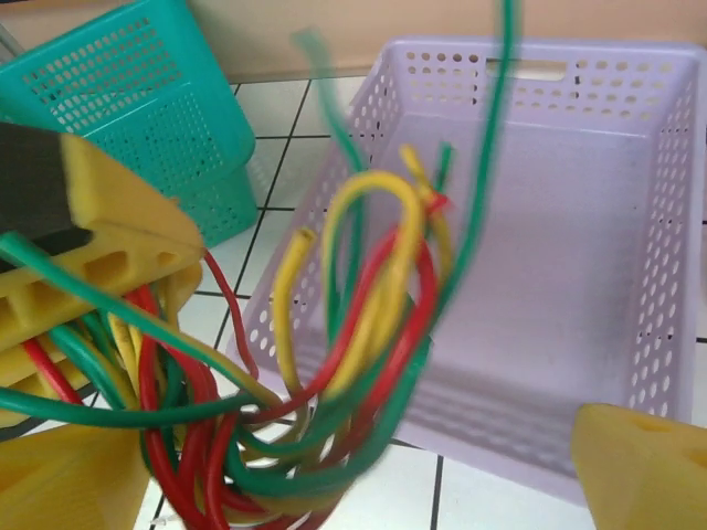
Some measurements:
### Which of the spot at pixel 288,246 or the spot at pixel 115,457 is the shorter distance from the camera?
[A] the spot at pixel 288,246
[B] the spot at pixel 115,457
B

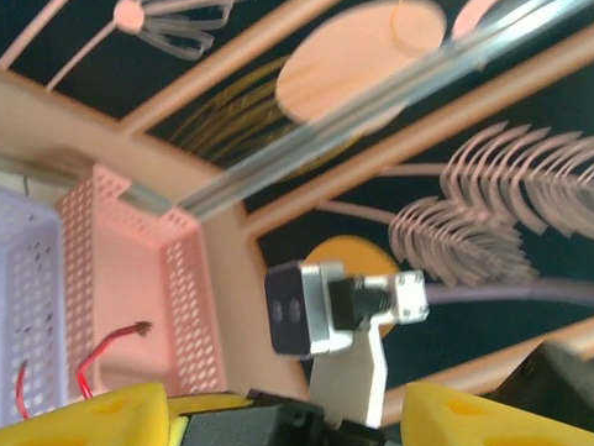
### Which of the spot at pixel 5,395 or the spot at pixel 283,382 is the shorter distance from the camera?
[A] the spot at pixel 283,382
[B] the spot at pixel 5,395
B

